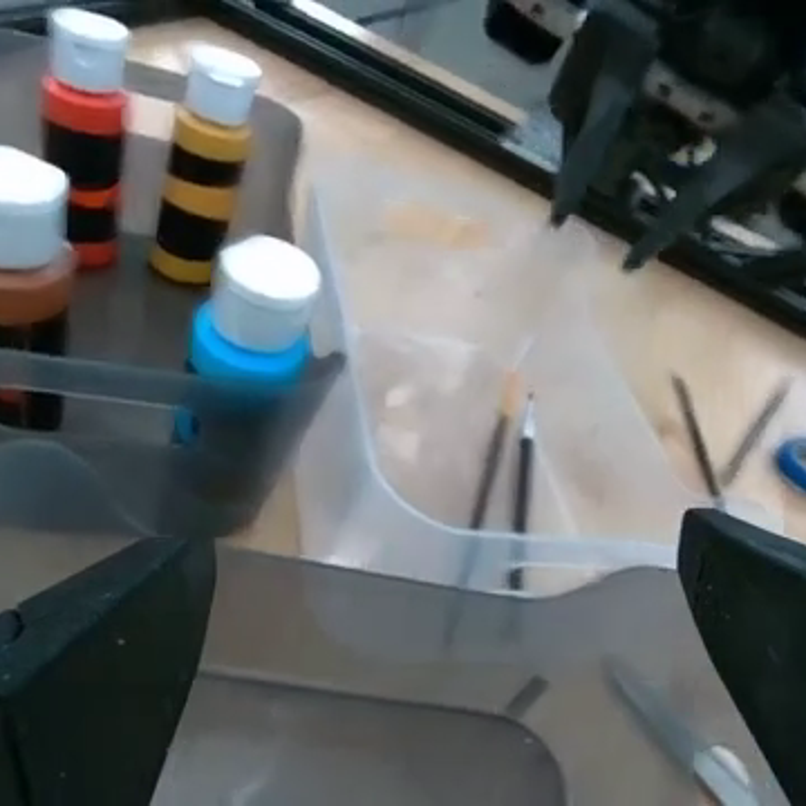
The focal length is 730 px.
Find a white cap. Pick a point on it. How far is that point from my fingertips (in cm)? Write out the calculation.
Where the fingertips would meet: pixel (444, 540), depth ≈ 11.0 cm
White cap: pixel (5, 186), depth ≈ 19.9 cm
Ahead = object depth − fingertip depth = 19.9 − 11.0 = 8.9 cm
Right of the fingertips ≈ -11.3 cm
Down from the fingertips ≈ -8.2 cm
Distance = √(ahead² + right² + down²) = √(8.9² + (-11.3)² + (-8.2)²) = 16.6 cm
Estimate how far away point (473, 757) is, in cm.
23.5
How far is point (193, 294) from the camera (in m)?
0.353
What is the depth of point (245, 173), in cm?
34.4
